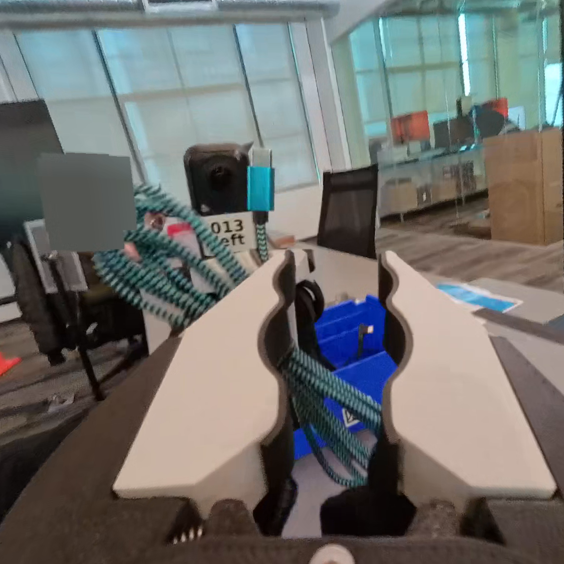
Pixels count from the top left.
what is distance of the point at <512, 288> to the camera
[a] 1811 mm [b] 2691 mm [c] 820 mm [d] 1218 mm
[c] 820 mm
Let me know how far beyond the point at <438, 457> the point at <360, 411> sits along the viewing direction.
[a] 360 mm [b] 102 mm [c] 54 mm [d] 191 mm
[b] 102 mm
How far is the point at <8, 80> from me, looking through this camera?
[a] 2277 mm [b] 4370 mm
[b] 4370 mm
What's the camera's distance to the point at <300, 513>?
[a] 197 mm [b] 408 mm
[b] 408 mm
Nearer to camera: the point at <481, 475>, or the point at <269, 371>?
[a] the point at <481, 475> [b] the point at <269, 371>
[a] the point at <481, 475>
